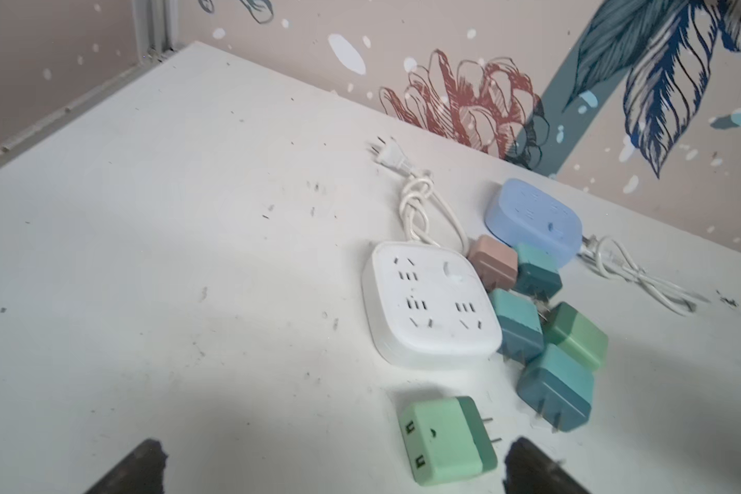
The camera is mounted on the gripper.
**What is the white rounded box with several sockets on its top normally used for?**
Powering several electrical devices

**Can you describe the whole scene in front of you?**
A white, slightly marked tabletop holds a white power strip, a blue rounded box with a white cord, and several small plug adapters in green, teal and pink. Behind the table is a pale pinkish wall covering printed with flowers and leaves. The dark tips of a gripper show at the bottom edge of the view.

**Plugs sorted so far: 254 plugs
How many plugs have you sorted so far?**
254 plugs

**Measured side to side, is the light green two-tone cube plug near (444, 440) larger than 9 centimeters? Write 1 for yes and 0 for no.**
0

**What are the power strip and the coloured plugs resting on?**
A white tabletop

